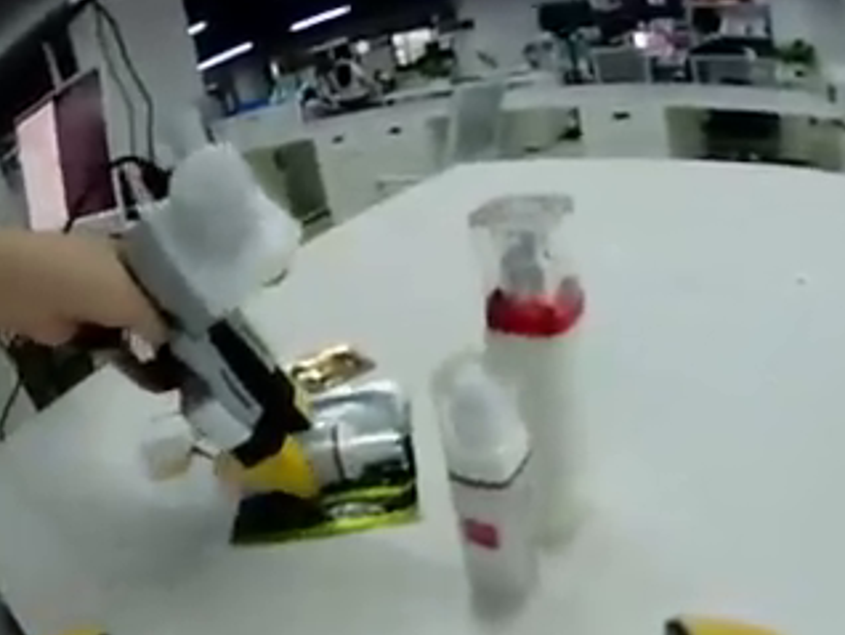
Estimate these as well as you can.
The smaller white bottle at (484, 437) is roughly 3 centimetres across.
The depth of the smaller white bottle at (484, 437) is 20 centimetres.
